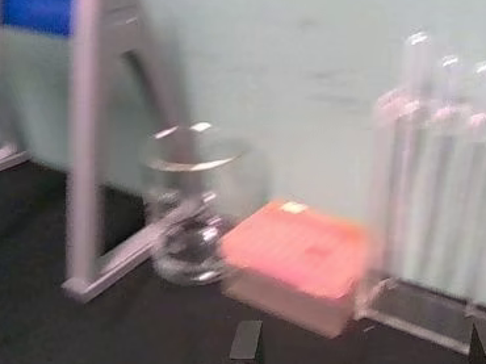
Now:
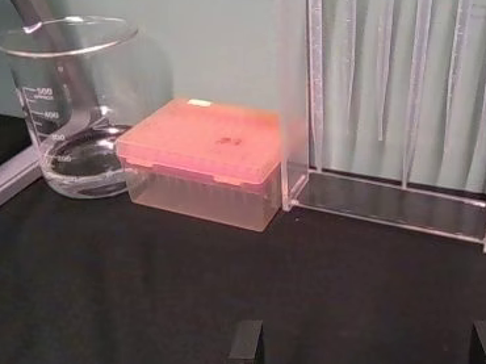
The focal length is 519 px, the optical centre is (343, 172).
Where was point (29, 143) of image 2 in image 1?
[147, 223]
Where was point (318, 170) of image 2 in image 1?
[393, 280]
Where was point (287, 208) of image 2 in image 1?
[360, 317]
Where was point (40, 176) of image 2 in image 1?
[150, 255]
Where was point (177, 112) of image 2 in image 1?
[274, 216]
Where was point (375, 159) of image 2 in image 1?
[445, 277]
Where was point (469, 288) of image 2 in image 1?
out of view
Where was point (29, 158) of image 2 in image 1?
[146, 237]
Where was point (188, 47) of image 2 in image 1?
[288, 158]
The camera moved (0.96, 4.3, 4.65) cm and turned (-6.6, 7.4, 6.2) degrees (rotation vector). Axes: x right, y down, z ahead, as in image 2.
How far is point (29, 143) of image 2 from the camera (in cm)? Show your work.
Same point in image 1: (147, 223)
Lens distortion: small
Corrected for the turn = (147, 223) rotated by (6.6, -7.4, -6.2) degrees = (72, 190)
Disparity in y = 190 - 143 = 47 px
Pixels from centre = 190 - 172 = 18 px
Depth = (focal length * move down - pixels from centre * move ahead) / disparity = (519 * 4.3 - 18 * 4.65) / 47 = (2231.7 - 83.7) / 47 = 2148 / 47 = 45.7 cm
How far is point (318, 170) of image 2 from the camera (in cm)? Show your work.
Same point in image 1: (393, 280)
Lens distortion: small
Corrected for the turn = (393, 280) rotated by (6.6, -7.4, -6.2) degrees = (334, 216)
Disparity in y = 216 - 170 = 46 px
Pixels from centre = 216 - 172 = 44 px
Depth = (focal length * move down - pixels from centre * move ahead) / disparity = (519 * 4.3 - 44 * 4.65) / 46 = (2231.7 - 204.6) / 46 = 2027.1 / 46 = 44.1 cm
